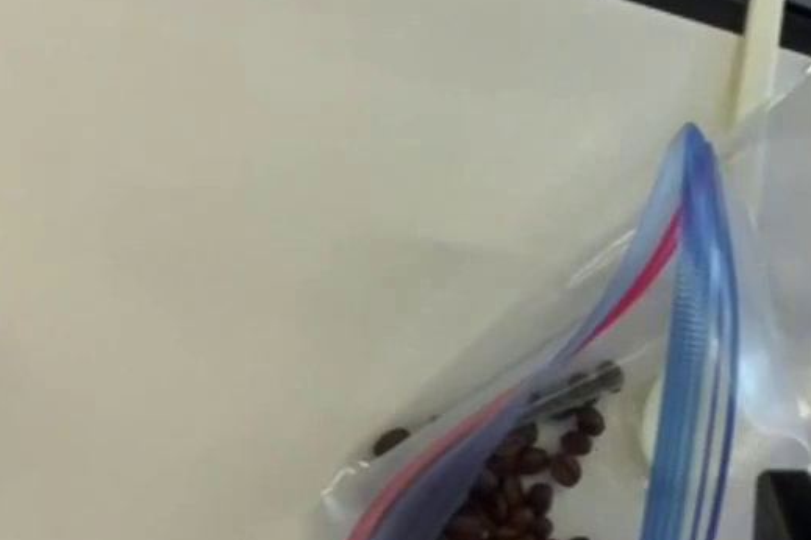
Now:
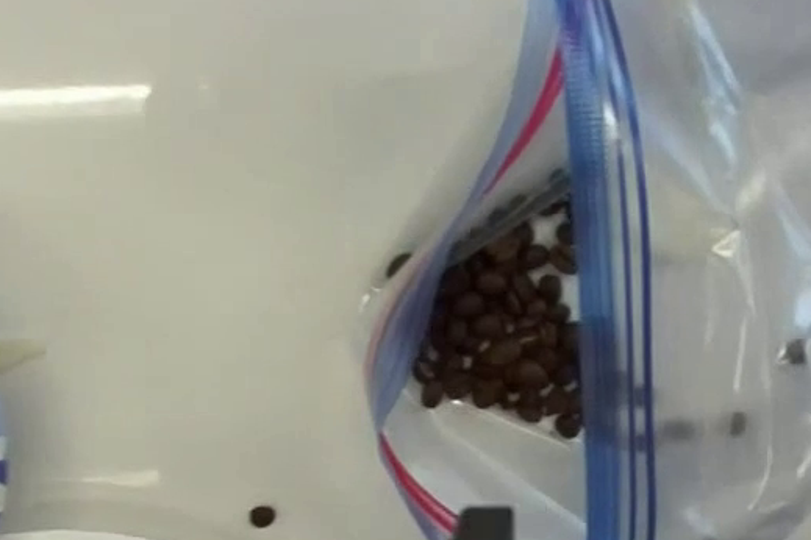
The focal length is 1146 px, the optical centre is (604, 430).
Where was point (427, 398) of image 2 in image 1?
out of view
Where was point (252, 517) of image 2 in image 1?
out of view
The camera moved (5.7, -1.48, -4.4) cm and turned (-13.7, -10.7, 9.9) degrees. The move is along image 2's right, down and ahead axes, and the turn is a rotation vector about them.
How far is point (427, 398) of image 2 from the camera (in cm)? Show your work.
In image 1: out of view, so can't triangulate
Estimated depth: about 36.8 cm
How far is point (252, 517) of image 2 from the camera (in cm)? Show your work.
In image 1: out of view, so can't triangulate
Estimated depth: about 37.3 cm
